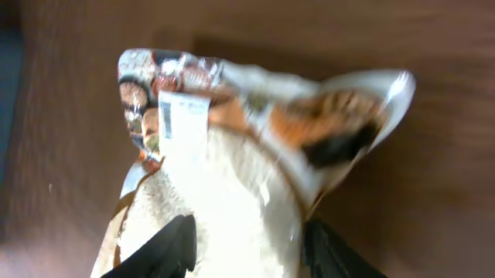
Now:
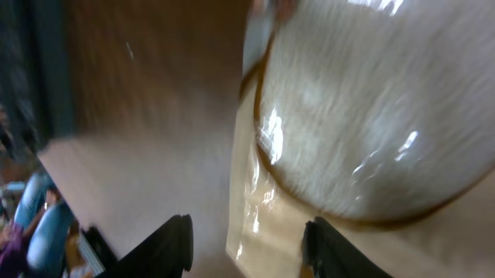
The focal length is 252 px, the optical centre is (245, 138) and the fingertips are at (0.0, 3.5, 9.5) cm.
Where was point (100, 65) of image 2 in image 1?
[27, 189]
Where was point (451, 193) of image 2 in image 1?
out of view
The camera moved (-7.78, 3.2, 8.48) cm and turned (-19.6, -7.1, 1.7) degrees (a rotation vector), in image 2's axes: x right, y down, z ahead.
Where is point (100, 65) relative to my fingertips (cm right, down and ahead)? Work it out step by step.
Match in image 1: (27, 189)
Lens distortion: small
Without the rotation = (27, 189) rotated by (19.6, 7.1, -1.7) degrees = (79, 107)
Disparity in y = 107 - 65 = 42 px
Pixels from centre = 107 - 138 = -31 px
Depth = (focal length · move down - pixels from centre · move ahead) / disparity = (252 · 3.2 - (-31) · 8.48) / 42 = (806.4 - (-262.88)) / 42 = 1069.28 / 42 = 25.5 cm
Right of the camera ≈ -14.8 cm
Down from the camera ≈ -7.5 cm
Offset = (right, down, depth) - fingertips = (-14.8, -7.5, 25.5) - (0.0, 3.5, 9.5) = (-14.8, -11.0, 16.0) cm
Between the fingers? no
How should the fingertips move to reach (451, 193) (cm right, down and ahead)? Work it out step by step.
Match in image 1: out of view, so can't triangulate
Depth by eye ≈ 9.0 cm
Right of the camera = (x - centre x) · depth / focal length = (451 - 245) · 9.0 / 252 = 7.4 cm
Down from the camera = (y - centre y) · depth / focal length = (193 - 138) · 9.0 / 252 = 2.0 cm
Offset = (right, down, depth) - fingertips = (7.4, 2.0, 9.0) - (0.0, 3.5, 9.5) = (7.4, -1.5, -0.5) cm
Between the fingers? no
